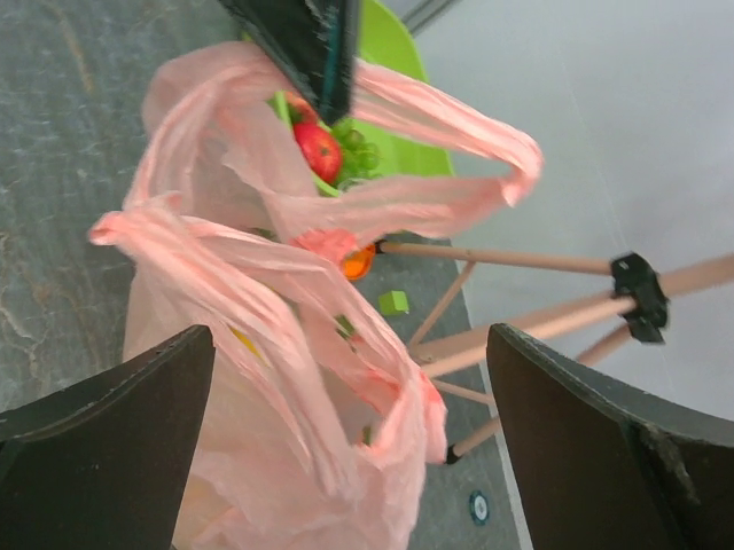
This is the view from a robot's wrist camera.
(1) What distance separates the bag at (262, 311) from the camera (cm)?
Solution: 18.1 cm.
(2) Which is the closer of the two, the point at (460, 33) or the point at (509, 154)?
Solution: The point at (509, 154).
(3) How far from the bag at (262, 311) is the point at (647, 160) (cm)?
Solution: 60.0 cm.
(4) Between the point at (515, 60) and the point at (647, 160), which is at greater depth?
Solution: The point at (515, 60).
(5) distance from camera to the point at (561, 26) (cm)?
Solution: 71.2 cm.
